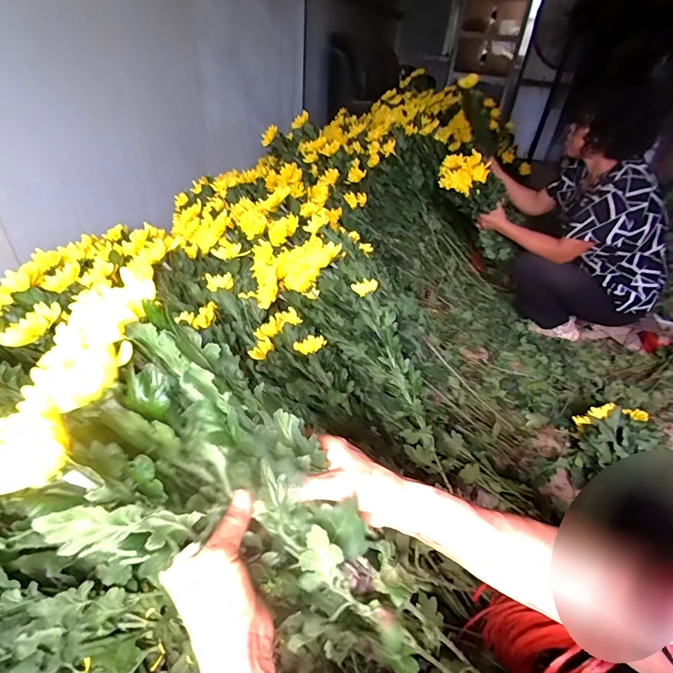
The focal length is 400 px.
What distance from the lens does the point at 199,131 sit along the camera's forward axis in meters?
1.666

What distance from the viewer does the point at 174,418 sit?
1.033 feet

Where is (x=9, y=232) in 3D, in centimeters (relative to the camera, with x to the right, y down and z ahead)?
(-83.7, -26.6, 103.7)

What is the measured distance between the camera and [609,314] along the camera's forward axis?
1412 millimetres

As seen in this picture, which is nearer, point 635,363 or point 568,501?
point 568,501

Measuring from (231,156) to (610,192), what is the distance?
1547 mm

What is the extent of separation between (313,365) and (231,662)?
53.8 cm

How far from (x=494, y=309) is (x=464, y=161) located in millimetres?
651

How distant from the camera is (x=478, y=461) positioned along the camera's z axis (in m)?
0.942

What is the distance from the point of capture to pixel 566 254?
137.9 centimetres

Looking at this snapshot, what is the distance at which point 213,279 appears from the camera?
829 millimetres

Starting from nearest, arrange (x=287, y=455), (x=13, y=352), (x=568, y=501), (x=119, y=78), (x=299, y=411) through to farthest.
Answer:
(x=287, y=455), (x=13, y=352), (x=299, y=411), (x=568, y=501), (x=119, y=78)

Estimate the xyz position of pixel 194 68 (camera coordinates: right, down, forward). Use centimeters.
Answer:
(-55.2, -104.4, 157.7)

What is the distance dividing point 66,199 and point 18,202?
0.143m

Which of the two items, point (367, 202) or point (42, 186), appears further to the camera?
point (367, 202)

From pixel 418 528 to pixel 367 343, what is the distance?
557mm

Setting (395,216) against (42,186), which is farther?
(395,216)

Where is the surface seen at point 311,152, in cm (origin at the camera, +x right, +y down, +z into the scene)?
(-8.9, -65.6, 144.1)

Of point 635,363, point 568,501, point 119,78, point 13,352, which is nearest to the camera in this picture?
point 13,352

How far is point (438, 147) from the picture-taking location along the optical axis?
192.3 centimetres

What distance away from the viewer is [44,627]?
472 millimetres

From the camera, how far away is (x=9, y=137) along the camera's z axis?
1.006m

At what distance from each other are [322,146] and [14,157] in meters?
0.883
